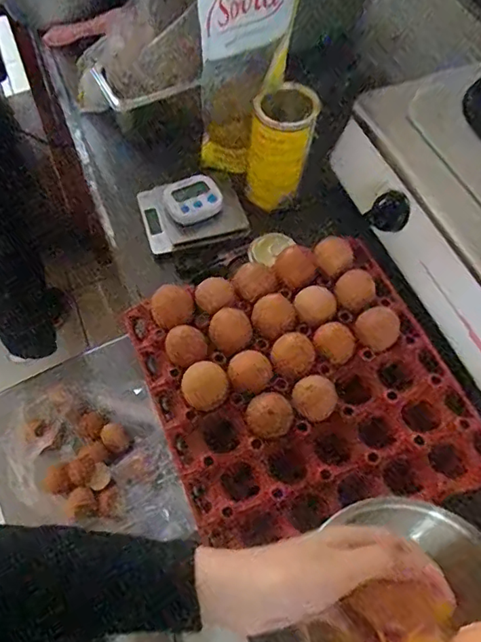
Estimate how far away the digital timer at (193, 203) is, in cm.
67.0
